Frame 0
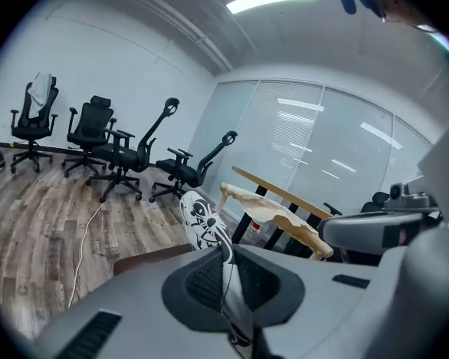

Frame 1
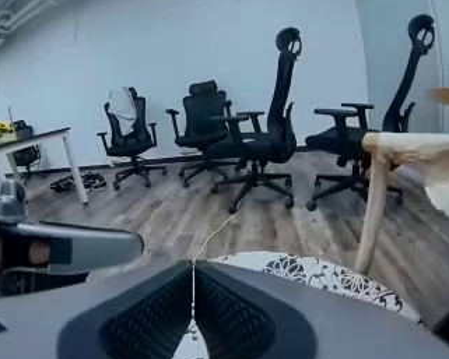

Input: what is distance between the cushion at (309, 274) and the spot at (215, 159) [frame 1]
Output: roughly 1.99m
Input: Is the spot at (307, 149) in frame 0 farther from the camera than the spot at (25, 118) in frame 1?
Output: no
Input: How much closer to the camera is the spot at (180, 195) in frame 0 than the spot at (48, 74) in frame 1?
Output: 1.14m
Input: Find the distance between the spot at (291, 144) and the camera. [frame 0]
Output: roughly 1.35m
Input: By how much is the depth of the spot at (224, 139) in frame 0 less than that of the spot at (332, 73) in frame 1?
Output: 0.79m
